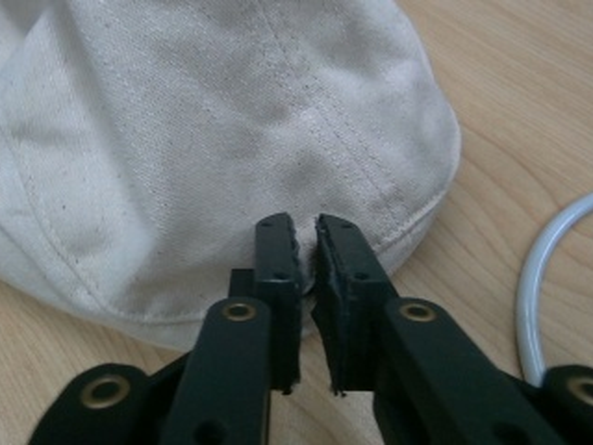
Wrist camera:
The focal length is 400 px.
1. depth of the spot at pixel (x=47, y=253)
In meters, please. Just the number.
0.093
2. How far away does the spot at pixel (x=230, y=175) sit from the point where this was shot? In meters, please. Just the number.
0.098
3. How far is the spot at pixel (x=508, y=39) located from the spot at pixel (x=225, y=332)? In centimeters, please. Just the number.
19.8
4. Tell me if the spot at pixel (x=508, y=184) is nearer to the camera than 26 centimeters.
yep
